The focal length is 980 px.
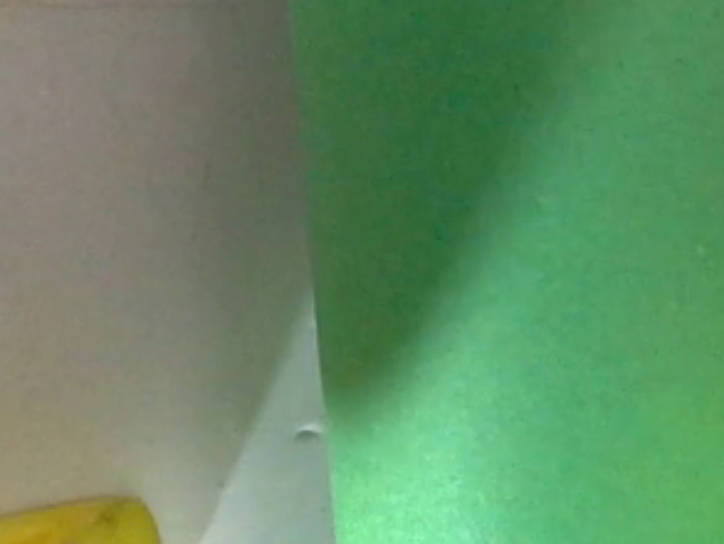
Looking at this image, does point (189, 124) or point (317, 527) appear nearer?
point (189, 124)

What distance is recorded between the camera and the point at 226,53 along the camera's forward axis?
80mm

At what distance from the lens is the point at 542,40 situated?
7.5cm

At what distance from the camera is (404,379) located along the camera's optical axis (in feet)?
0.28

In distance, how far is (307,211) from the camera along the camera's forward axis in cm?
8.8

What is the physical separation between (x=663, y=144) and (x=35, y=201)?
52mm

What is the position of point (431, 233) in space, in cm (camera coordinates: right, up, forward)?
(0.6, 0.3, 8.0)

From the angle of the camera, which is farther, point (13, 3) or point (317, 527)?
point (317, 527)

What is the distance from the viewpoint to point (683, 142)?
8.2 cm

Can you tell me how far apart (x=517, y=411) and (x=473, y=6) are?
36mm

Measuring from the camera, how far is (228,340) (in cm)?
9.1

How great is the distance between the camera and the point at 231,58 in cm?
8.1

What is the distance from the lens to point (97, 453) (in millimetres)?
91

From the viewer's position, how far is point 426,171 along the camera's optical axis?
0.08 m

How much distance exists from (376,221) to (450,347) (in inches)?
0.51

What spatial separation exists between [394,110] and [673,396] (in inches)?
1.54

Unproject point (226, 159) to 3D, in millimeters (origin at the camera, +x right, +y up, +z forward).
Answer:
(-11, 10, 84)

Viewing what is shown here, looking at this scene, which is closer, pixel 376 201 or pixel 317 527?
pixel 376 201

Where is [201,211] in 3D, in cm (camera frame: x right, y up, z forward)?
(-1.4, 0.5, 8.5)
